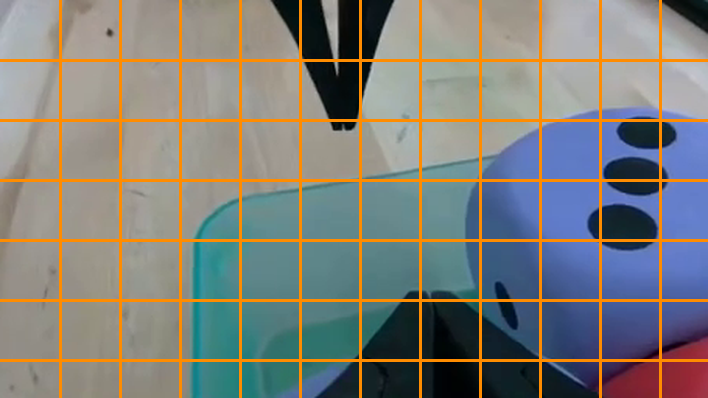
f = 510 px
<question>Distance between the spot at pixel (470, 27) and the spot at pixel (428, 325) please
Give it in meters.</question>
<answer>0.348</answer>
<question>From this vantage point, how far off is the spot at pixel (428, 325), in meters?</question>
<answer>0.085</answer>
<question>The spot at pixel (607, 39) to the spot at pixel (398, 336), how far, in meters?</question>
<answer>0.389</answer>
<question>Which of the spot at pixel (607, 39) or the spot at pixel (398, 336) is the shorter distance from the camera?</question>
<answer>spot at pixel (398, 336)</answer>
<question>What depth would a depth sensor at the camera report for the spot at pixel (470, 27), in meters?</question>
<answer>0.388</answer>
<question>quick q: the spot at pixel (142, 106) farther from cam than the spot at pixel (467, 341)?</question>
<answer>Yes</answer>
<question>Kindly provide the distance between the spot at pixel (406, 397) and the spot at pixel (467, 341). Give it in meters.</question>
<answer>0.020</answer>
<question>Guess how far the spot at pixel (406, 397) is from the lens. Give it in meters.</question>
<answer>0.061</answer>
